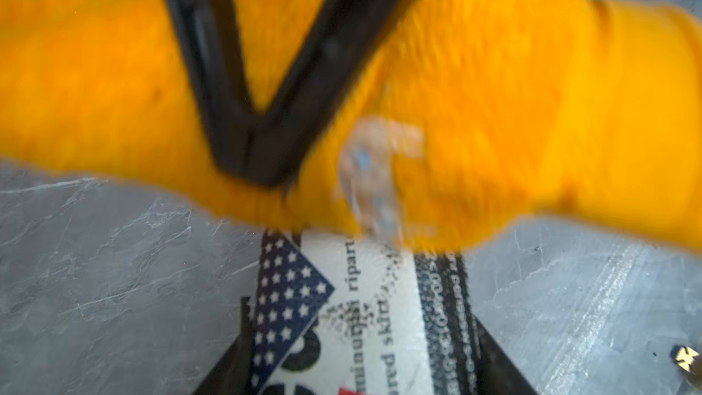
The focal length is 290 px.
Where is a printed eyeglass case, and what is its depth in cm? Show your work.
Pixel: (364, 303)
Edge pixels: (253, 330), (476, 330)
Size in the image = 476 − 253 = 223 px
Actual size ≈ 5.5 cm
Distance = focal length × actual size ÷ size in the image = 290 × 5.5 ÷ 223 = 7.2 cm
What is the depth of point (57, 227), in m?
0.317
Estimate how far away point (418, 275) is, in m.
0.071
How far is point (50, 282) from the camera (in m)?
0.295
